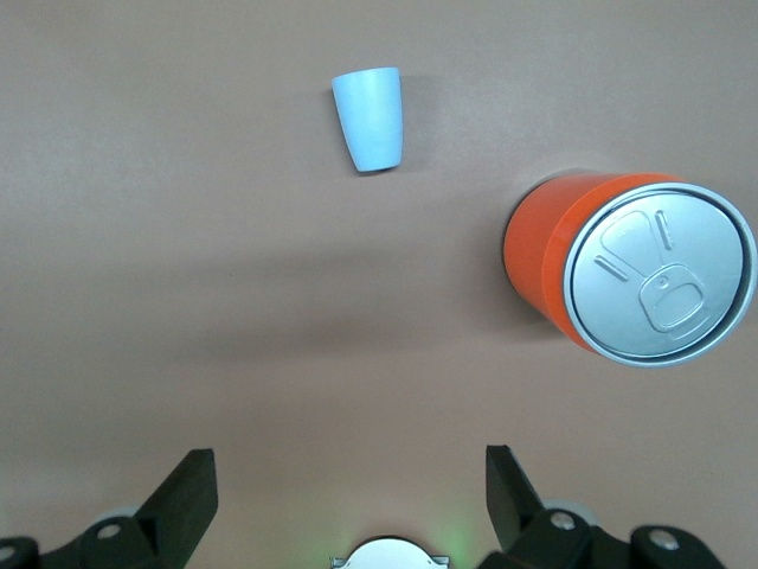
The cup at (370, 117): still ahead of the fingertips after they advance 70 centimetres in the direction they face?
No.
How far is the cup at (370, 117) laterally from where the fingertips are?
0.1 centimetres right.
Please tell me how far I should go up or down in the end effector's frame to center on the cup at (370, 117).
20.6 centimetres up.
